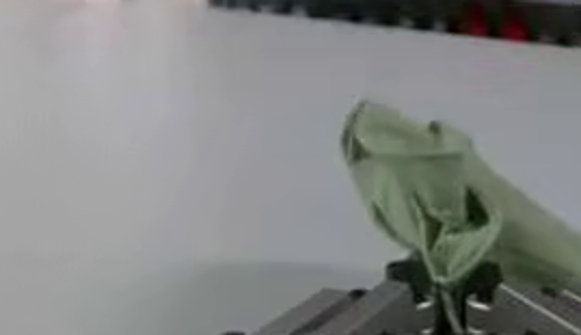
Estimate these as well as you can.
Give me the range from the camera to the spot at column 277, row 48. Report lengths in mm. 587
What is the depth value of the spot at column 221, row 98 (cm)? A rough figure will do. 49
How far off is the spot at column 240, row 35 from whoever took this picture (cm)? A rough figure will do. 62
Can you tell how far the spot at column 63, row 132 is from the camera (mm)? 440
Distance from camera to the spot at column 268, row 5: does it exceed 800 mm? Yes.
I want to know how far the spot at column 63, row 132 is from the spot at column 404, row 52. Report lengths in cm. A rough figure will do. 28
